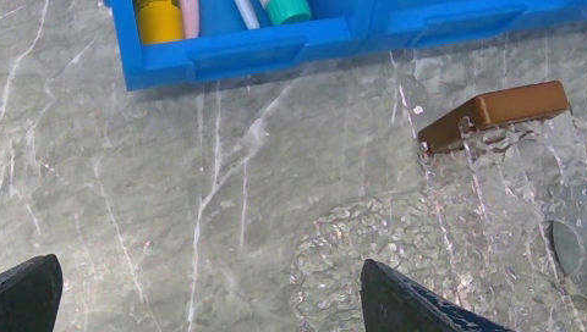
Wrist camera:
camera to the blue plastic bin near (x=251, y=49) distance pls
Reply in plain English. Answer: Its depth is about 326 millimetres.
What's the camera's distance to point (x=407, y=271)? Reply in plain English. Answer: Point (x=407, y=271) sits about 372 millimetres away.
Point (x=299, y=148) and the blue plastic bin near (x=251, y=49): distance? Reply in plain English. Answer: I'd say 81 millimetres.
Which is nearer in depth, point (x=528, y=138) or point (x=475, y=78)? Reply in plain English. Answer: I'd say point (x=528, y=138).
